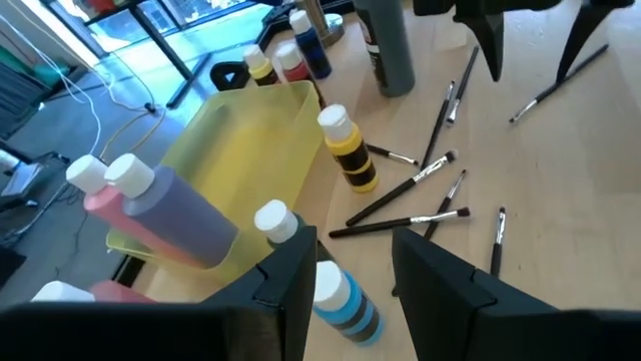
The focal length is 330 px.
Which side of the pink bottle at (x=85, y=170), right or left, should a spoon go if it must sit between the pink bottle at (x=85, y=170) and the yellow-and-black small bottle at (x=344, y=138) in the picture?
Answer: Right
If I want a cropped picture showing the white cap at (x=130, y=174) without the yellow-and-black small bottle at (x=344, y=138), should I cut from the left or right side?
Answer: Right
